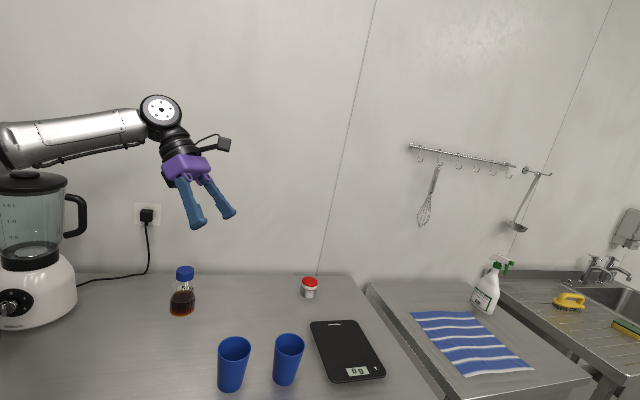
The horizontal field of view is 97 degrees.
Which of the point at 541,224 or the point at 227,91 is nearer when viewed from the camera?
the point at 227,91

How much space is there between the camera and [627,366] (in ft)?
3.392

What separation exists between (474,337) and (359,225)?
0.601 metres

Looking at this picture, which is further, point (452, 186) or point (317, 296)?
point (452, 186)

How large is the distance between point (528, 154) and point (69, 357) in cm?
184.7

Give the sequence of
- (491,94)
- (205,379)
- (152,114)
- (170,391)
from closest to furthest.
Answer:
1. (152,114)
2. (170,391)
3. (205,379)
4. (491,94)

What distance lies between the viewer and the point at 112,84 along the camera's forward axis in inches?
31.99

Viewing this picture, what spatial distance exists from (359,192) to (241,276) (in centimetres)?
57.5

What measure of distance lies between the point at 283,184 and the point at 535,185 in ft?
4.308

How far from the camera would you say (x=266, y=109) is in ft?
3.139

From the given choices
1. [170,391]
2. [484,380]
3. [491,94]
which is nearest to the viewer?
[170,391]

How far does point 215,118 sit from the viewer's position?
3.015ft

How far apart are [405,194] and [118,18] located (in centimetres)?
113.8

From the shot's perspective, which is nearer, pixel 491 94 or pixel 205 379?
pixel 205 379

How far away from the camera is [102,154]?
0.858 meters

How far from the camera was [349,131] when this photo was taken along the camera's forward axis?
3.505 ft

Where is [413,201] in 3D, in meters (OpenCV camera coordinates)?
(0.417, 0.007, 1.259)

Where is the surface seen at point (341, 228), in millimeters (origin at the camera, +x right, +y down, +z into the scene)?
(91, 120, 1191)

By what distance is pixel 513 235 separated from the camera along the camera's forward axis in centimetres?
152.7

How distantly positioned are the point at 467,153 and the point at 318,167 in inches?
27.49

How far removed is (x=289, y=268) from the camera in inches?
46.34

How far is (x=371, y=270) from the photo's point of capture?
131.0 cm

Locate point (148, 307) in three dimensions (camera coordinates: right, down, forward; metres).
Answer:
(-0.514, 0.322, 0.846)
